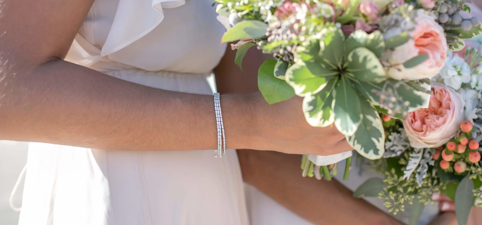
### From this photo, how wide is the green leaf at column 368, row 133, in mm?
33 millimeters

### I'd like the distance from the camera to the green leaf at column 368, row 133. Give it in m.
0.412 meters

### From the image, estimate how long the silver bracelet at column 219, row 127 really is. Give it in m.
0.073 meters

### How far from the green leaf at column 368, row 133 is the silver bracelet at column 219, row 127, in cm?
18.8 centimeters

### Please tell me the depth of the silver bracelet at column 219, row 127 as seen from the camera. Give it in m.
0.547 meters

